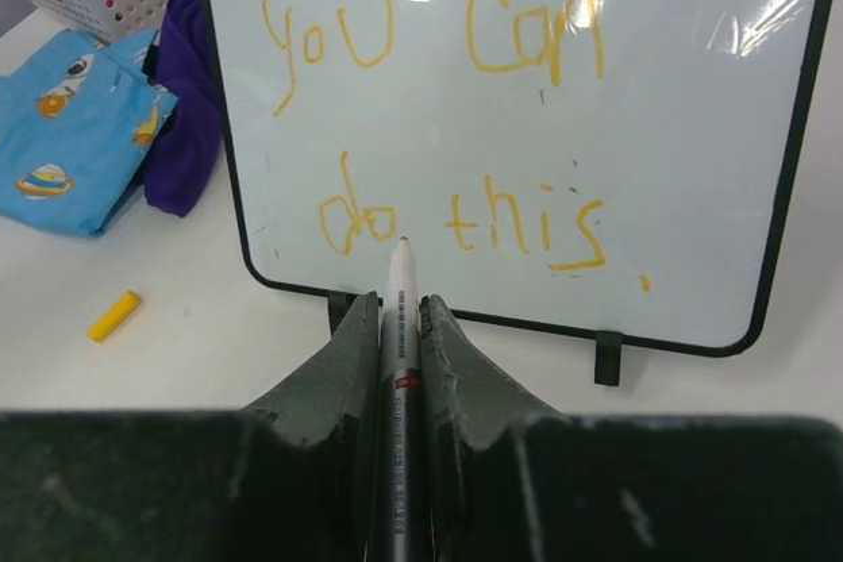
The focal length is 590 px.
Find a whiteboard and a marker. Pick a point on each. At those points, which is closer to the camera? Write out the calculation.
Whiteboard: at (527, 69), depth ≈ 27.4 cm
Marker: at (400, 522), depth ≈ 8.4 cm
Compare the depths: 8.4 < 27.4
Closer: marker
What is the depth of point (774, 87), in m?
0.24
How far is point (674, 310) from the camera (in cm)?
29.2
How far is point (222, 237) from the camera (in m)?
0.44
